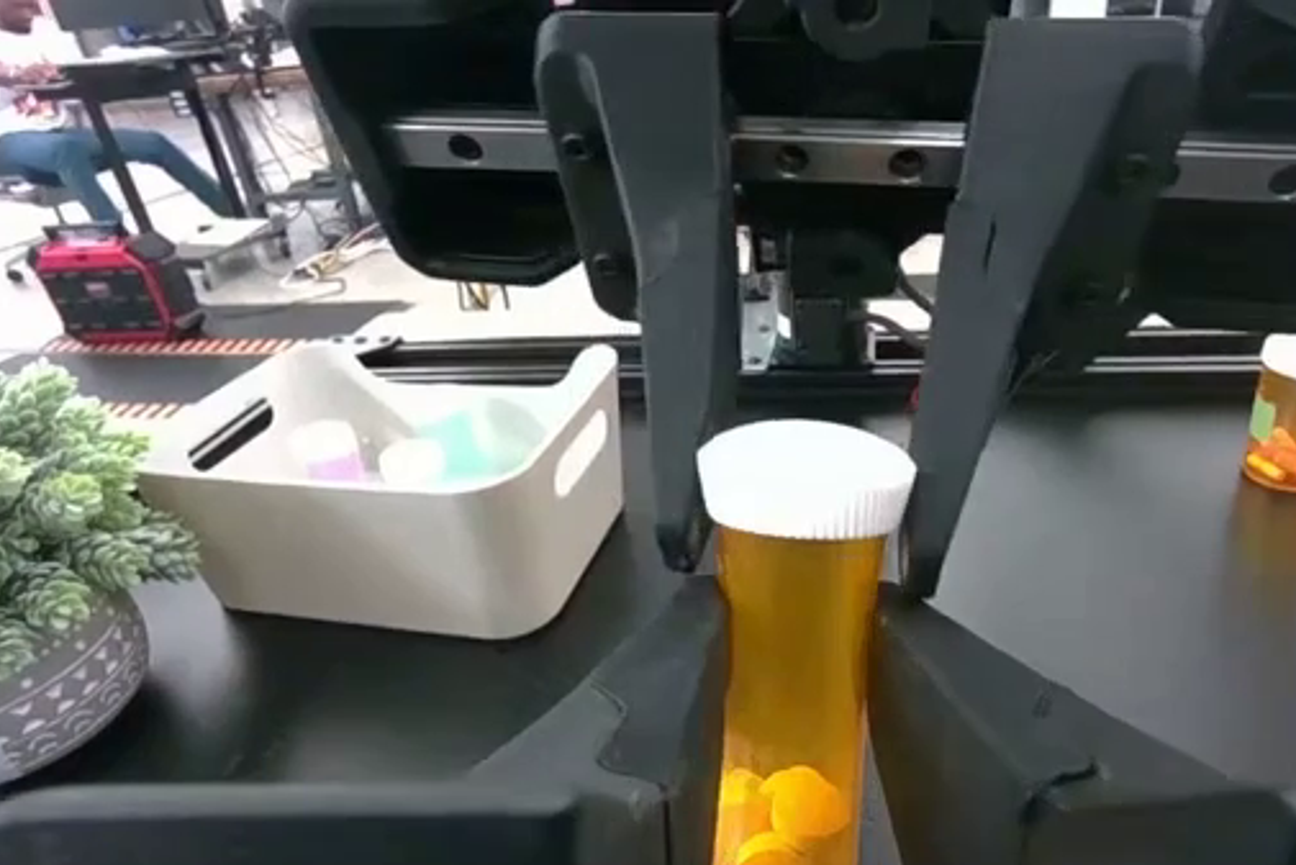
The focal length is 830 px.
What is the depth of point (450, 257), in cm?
16.5
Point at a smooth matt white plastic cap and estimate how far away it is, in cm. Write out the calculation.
Pixel: (807, 478)
Opposite edges: (701, 481), (912, 481)
Apparent size = 912 - 701 = 211 px
Physical size ~ 2.4 cm
Depth = focal length * physical size / apparent size = 830 * 2.4 / 211 = 9.4 cm
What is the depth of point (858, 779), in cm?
10.7
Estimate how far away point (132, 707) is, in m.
0.33
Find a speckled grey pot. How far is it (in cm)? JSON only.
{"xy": [3, 727], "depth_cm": 28.3}
